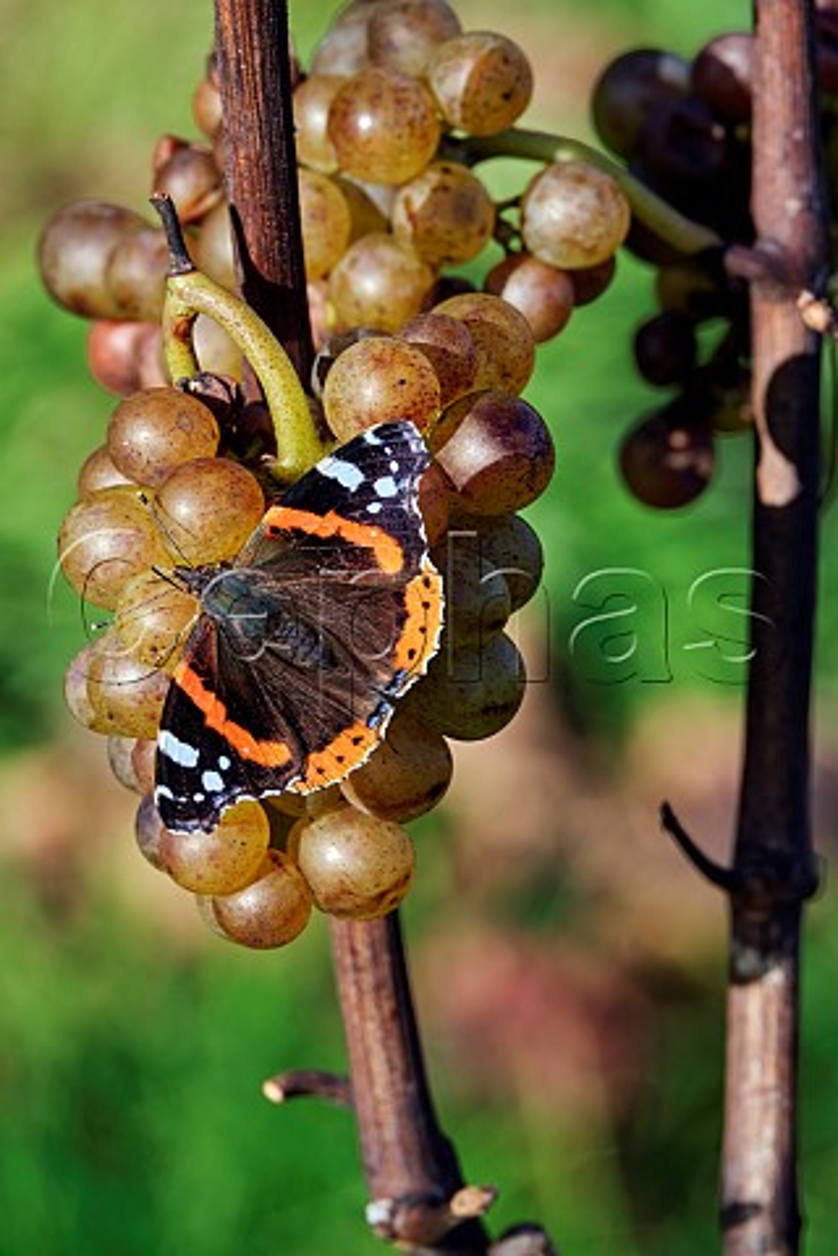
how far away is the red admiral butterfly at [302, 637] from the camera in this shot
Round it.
~38 centimetres.
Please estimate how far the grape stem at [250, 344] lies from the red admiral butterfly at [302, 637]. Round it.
~5 centimetres.
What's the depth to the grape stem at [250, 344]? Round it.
~35 centimetres.
